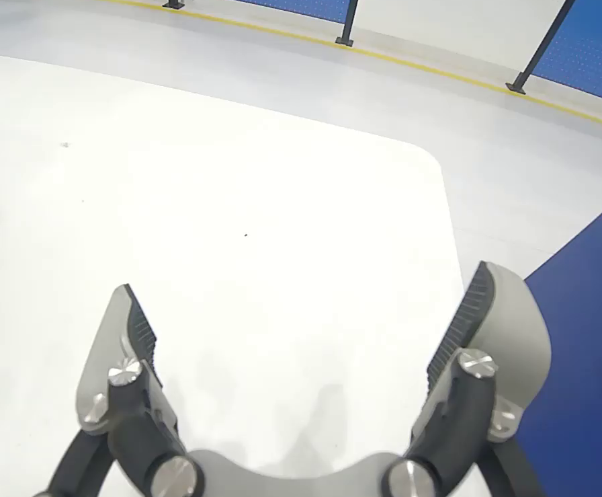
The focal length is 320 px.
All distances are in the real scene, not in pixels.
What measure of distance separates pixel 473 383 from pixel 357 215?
1.030 ft

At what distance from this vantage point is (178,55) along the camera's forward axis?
2.285 m

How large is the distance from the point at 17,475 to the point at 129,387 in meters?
0.195

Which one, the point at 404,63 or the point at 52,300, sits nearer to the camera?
the point at 52,300

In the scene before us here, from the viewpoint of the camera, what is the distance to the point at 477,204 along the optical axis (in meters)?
1.651

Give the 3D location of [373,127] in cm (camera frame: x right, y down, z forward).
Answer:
(45.5, -71.6, 199.2)

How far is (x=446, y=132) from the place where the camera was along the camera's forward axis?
2.074m

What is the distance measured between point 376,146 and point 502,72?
2.857 meters

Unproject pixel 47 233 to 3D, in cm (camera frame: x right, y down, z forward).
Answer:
(-23.9, -1.5, 29.3)

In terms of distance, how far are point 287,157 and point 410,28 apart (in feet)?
9.115

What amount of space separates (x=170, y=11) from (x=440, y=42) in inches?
89.10

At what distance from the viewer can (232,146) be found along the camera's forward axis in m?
0.429

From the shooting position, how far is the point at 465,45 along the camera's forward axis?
99.30 inches

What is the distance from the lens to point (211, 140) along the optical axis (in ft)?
1.411

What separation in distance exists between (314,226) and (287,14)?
3033mm

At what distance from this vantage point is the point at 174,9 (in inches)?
112.12

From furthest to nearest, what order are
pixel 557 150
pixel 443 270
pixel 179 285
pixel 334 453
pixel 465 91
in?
1. pixel 465 91
2. pixel 557 150
3. pixel 443 270
4. pixel 179 285
5. pixel 334 453

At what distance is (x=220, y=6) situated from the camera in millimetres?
2796

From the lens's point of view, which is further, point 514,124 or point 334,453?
point 514,124

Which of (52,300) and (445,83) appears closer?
(52,300)

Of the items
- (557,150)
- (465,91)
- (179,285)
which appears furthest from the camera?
(465,91)

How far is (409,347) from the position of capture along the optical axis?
0.279 m

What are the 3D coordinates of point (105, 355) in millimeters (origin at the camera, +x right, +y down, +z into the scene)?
(-53, 30, 85)
